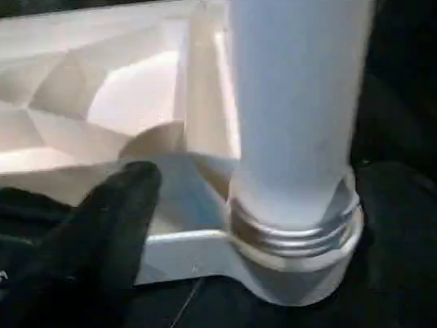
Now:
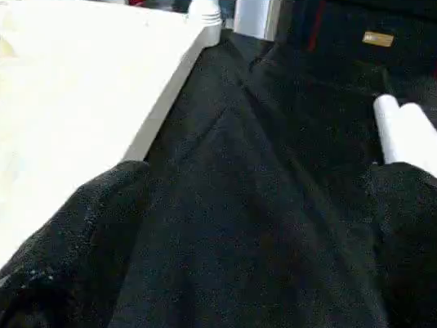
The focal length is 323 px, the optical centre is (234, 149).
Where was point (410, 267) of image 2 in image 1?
on the gripper
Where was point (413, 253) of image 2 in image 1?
on the gripper
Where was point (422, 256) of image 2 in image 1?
on the gripper
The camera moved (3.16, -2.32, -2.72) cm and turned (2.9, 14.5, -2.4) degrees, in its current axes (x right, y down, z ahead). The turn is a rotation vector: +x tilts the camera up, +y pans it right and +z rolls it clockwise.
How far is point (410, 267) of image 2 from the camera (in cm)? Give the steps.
In image 1: it moves with the camera, so can't triangulate
Depth by eye ≈ 7.6 cm
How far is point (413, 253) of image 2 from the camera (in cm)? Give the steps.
In image 1: it moves with the camera, so can't triangulate
Depth by eye ≈ 7.5 cm
